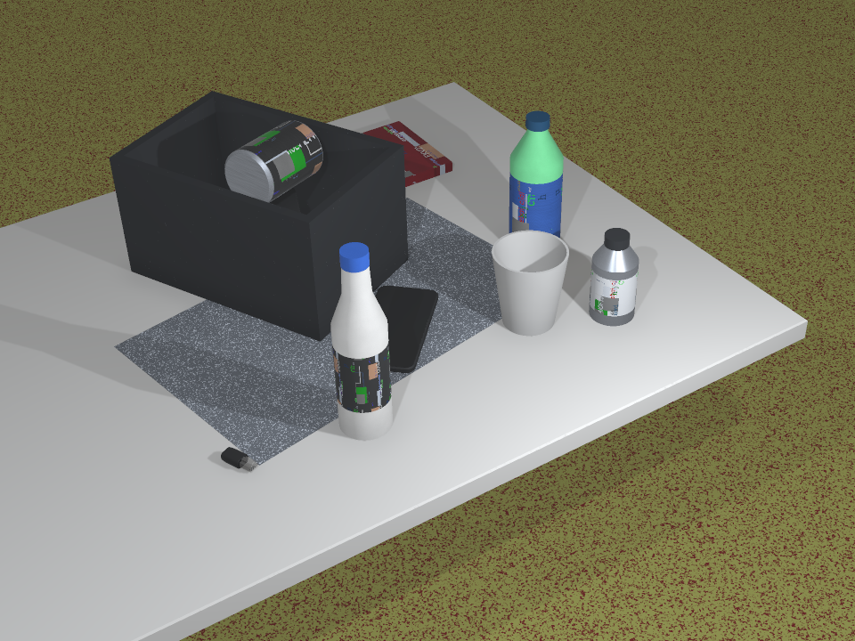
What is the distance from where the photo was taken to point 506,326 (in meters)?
1.596

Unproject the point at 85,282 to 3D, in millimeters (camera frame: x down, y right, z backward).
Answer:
(-49, -441, -1697)

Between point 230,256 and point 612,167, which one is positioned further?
point 612,167

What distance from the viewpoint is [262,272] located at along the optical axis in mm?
1574

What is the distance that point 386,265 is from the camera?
1675mm

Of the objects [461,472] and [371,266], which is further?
[371,266]

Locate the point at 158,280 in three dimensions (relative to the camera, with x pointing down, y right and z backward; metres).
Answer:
(-0.051, -0.346, -1.694)

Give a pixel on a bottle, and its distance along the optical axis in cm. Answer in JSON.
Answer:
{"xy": [614, 279], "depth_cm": 155.5}

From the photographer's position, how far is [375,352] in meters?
1.377

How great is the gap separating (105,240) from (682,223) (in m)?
1.632

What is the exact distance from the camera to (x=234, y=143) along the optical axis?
1759 millimetres

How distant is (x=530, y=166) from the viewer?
5.366 feet

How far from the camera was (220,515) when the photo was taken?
1.358m

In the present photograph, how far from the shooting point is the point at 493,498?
2.346m

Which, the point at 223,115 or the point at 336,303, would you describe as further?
the point at 223,115

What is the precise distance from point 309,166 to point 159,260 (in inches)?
8.99

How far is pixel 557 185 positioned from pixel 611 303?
18.1 centimetres

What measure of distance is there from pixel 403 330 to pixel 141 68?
7.915 ft
